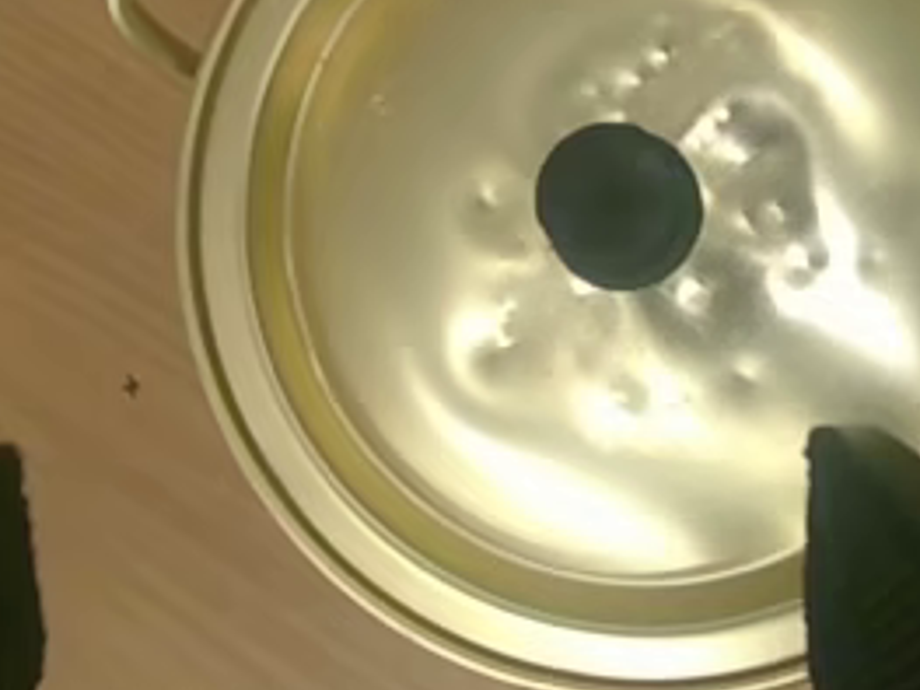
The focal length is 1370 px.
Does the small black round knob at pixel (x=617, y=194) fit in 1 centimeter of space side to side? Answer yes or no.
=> No.
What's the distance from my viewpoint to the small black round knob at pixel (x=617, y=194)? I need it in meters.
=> 0.22
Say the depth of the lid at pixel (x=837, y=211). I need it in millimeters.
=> 237
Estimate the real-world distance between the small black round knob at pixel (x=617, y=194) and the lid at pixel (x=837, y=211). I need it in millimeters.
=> 44
